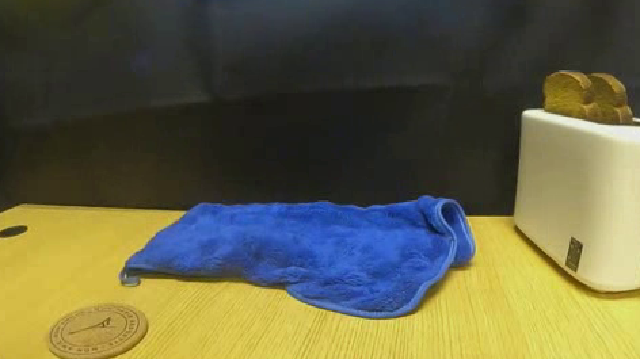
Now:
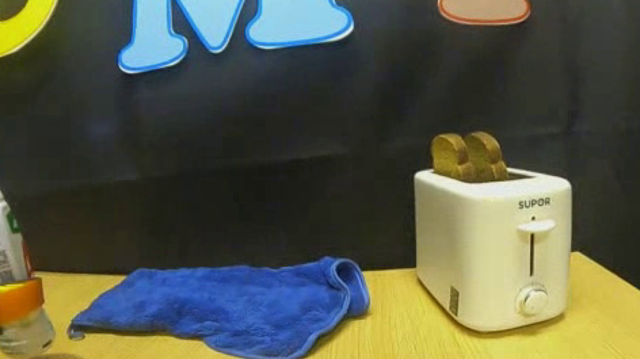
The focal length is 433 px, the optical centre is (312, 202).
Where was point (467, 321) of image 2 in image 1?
[587, 279]
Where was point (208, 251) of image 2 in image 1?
[280, 187]
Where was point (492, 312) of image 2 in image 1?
[619, 269]
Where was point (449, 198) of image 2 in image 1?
[581, 139]
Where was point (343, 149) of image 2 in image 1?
[442, 82]
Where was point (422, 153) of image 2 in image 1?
[528, 92]
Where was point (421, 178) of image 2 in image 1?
[532, 116]
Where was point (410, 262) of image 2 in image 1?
[507, 209]
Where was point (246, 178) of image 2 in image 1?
[331, 107]
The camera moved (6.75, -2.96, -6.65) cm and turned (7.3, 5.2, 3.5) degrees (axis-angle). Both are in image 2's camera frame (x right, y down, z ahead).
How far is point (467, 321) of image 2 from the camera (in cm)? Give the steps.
Match in image 1: (587, 279)
Lens distortion: too large to triangulate
Estimated depth ≈ 40.7 cm
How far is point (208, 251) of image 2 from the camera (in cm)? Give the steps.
Match in image 1: (280, 187)
Lens distortion: too large to triangulate
Estimated depth ≈ 68.7 cm
